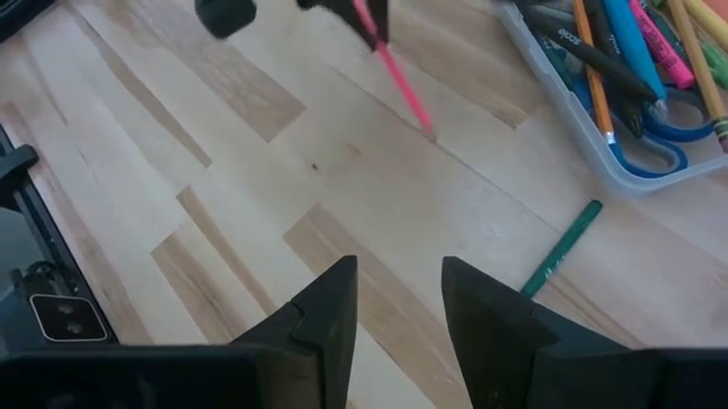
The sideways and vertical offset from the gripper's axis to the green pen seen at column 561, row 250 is 0.114 m right and 0.053 m down.
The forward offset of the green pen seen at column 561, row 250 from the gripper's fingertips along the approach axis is 0.113 m.
